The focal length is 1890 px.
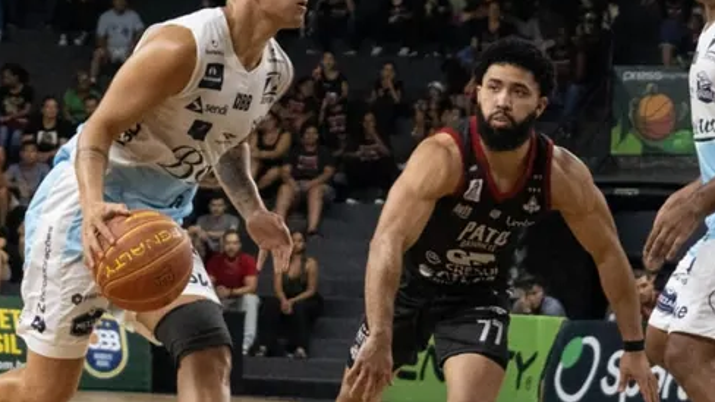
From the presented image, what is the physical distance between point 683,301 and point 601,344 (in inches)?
383

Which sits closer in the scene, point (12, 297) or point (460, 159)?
point (460, 159)

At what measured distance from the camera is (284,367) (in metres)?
20.7

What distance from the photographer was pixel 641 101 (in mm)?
21329

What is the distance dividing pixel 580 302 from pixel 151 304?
16.7 m

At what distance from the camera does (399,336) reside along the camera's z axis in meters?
8.23

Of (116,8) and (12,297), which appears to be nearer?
(12,297)

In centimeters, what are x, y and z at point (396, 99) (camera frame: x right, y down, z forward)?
(50, -130, 2409)

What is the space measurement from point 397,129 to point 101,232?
18.0 meters

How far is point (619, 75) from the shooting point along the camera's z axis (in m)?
21.6

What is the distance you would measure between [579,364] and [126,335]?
4991mm

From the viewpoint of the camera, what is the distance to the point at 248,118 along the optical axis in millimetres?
7134

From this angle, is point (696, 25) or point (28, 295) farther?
point (696, 25)

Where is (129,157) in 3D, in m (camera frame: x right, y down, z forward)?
(-0.86, -0.16, 7.15)

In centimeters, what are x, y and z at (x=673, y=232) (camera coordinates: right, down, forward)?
(120, 12, 717)

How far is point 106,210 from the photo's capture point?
20.8ft

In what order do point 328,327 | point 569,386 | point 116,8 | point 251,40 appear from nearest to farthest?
1. point 251,40
2. point 569,386
3. point 328,327
4. point 116,8

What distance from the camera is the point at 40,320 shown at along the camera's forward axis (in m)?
7.06

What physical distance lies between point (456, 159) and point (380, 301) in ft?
2.72

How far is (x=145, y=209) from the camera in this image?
23.3 ft

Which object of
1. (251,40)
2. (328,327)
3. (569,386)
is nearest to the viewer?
(251,40)

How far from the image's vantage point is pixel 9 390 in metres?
7.38

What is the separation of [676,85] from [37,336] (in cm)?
1475
